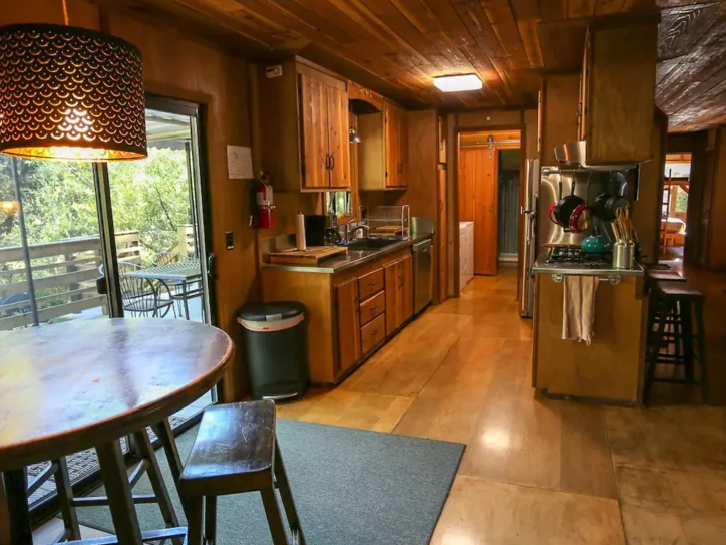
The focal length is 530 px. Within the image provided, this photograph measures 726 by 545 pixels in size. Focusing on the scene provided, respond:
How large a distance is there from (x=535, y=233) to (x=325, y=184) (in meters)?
2.07

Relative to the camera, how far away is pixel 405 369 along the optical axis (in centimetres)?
417

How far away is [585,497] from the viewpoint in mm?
2396

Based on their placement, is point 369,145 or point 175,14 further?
point 369,145

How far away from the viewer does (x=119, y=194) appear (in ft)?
9.65

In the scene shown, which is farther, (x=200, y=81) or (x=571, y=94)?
(x=571, y=94)

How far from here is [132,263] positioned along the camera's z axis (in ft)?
11.2

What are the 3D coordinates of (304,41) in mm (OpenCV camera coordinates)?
(-363, -1435, 3341)

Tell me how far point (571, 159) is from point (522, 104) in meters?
2.42

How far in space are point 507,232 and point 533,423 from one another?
670 cm

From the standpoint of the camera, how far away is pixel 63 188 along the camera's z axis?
8.73 feet

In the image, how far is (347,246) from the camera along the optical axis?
4.96 meters

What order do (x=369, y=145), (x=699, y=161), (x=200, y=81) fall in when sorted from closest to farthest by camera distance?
(x=200, y=81) < (x=369, y=145) < (x=699, y=161)

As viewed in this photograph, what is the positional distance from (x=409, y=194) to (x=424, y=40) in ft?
9.70

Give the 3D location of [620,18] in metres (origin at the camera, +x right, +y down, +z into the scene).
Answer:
(1.44, -1.41, 2.95)

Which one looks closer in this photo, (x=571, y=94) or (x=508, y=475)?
(x=508, y=475)

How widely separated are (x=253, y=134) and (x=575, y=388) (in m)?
2.79

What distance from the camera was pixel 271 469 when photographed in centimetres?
151

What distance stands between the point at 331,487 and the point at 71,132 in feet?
6.19

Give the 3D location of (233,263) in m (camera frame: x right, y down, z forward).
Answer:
(-0.87, -0.06, 3.57)

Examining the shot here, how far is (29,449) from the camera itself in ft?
3.56

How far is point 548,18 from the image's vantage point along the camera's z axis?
2.99 m

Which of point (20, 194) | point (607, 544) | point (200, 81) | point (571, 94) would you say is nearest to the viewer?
point (607, 544)
